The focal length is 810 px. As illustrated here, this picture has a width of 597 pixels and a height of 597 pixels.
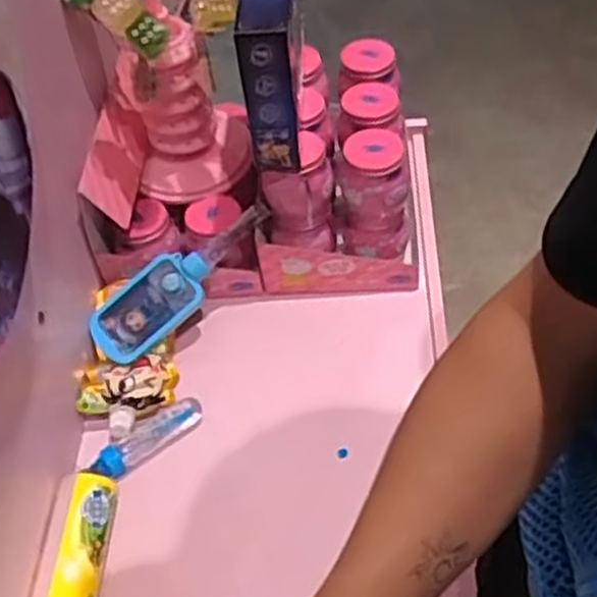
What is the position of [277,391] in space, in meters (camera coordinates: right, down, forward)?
(-0.019, 0.086, 0.753)

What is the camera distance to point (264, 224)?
0.786 meters

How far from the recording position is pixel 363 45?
0.799 metres

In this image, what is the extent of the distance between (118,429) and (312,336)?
20.4 centimetres

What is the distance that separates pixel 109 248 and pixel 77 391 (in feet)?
0.458

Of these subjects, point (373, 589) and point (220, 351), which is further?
point (220, 351)

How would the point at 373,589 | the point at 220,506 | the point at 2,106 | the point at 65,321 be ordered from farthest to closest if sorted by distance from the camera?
the point at 65,321, the point at 220,506, the point at 2,106, the point at 373,589

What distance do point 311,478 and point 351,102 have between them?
34.6cm

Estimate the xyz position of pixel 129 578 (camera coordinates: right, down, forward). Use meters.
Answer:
(-0.132, 0.219, 0.643)

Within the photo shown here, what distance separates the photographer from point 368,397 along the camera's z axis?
2.432 feet

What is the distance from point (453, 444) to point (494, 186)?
1.734m

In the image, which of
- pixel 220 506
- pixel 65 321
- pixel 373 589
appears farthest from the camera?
pixel 65 321

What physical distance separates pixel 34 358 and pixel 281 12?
0.374m

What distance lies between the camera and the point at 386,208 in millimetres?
737

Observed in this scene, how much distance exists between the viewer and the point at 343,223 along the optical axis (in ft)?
2.600

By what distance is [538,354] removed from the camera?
43.4 centimetres

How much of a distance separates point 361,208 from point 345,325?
0.129 meters

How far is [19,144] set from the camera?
524 millimetres

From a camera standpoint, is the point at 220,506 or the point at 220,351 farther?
the point at 220,351

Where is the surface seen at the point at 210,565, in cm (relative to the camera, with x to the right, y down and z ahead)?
(-7.0, 21.3, 65.3)

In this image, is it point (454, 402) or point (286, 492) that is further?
point (286, 492)

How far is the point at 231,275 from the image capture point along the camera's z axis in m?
0.805

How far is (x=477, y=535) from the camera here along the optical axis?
0.433 m
